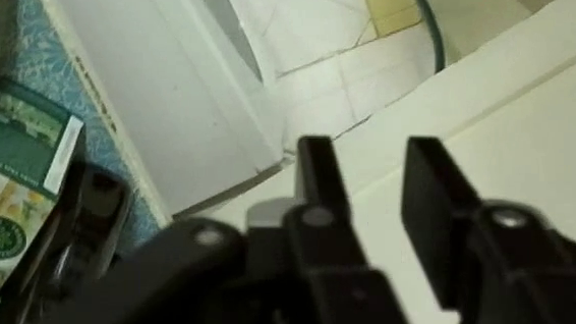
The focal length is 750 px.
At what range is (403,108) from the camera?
0.553 metres

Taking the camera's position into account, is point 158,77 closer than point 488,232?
No

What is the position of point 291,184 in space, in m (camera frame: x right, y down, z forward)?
(0.002, 0.017, 0.577)

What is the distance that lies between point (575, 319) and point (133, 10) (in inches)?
21.33

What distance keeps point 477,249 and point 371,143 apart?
1.378 ft

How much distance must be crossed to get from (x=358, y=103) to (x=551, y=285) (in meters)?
0.695

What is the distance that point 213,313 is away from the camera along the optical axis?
0.119 metres

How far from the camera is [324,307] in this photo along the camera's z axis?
3.87 inches

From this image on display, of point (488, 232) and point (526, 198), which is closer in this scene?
point (488, 232)

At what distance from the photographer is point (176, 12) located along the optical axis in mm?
599

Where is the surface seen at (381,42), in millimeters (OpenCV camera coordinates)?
(109, -143, 891)

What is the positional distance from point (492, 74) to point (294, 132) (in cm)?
31.0

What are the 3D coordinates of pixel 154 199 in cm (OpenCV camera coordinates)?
(-10.5, 2.9, 57.8)

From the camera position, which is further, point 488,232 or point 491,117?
point 491,117

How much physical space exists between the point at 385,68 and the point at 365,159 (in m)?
0.322

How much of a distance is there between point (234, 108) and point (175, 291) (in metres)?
0.543

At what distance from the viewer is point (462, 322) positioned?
0.458 feet

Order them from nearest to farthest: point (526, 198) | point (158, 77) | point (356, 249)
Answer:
point (356, 249) < point (526, 198) < point (158, 77)

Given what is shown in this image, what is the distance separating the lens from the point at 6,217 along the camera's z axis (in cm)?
44.0

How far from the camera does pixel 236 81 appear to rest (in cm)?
63.7

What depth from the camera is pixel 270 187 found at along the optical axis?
0.592m

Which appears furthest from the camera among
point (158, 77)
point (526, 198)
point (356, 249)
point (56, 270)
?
point (158, 77)

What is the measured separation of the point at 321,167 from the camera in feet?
0.498
